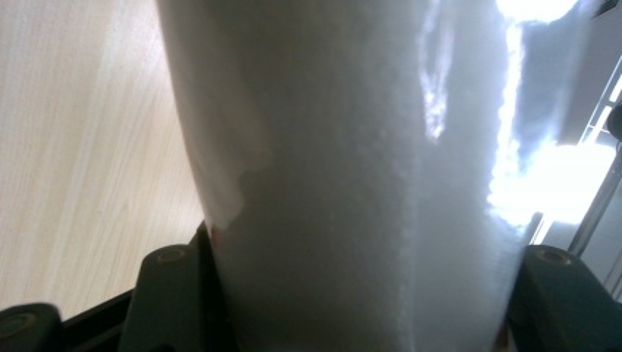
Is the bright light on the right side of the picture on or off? The light is on.
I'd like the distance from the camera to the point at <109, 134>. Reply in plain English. About 9 in.
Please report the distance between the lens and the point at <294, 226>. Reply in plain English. Around 2 in.
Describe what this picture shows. A shiny greyish-white object fills the middle of a close-up view, with black gripper parts at the bottom, a pale wood-grain surface on the left and a bright light on the right.
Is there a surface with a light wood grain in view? Yes, on the left.
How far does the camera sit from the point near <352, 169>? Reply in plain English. It's 2 in away.
